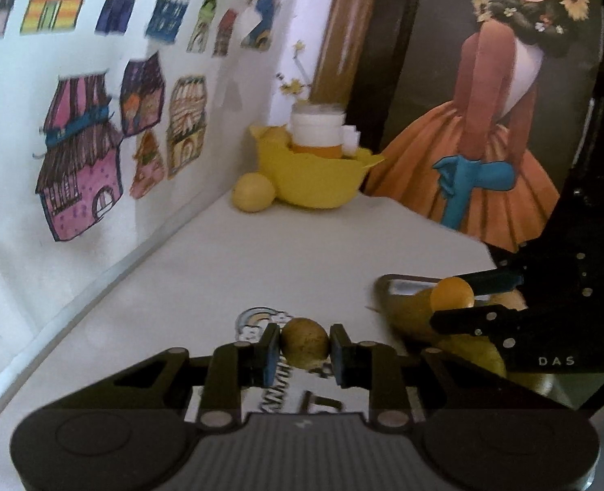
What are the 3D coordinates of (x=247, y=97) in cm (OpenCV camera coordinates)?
(-8.3, -22.6, 41.4)

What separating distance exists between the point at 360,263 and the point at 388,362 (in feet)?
0.978

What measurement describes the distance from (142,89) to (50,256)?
0.145m

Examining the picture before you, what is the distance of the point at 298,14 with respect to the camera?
463mm

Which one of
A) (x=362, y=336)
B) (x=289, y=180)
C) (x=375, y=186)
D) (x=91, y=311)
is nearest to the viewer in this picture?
(x=91, y=311)

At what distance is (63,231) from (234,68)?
0.295 metres

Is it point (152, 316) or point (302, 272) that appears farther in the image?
point (302, 272)

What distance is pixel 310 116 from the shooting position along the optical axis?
16.40 inches

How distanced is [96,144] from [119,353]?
156mm

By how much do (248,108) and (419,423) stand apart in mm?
476

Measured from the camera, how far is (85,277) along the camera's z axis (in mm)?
190

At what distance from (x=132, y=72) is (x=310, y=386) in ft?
0.910

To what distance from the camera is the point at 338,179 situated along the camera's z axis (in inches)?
16.97

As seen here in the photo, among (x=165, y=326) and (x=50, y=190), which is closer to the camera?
(x=50, y=190)

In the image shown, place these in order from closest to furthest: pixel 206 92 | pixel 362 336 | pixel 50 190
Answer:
1. pixel 50 190
2. pixel 362 336
3. pixel 206 92

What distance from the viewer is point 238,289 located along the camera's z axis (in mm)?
289

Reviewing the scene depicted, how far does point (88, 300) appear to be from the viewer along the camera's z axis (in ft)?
0.691

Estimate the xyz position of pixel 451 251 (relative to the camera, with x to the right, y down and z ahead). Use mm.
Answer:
(257, 9, 476)

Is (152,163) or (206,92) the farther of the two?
(206,92)

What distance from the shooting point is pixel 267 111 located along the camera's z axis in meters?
0.518

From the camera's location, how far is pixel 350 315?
0.294 meters

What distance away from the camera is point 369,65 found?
0.668 meters

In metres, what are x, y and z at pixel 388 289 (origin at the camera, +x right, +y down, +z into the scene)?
(0.098, 0.049, 0.331)
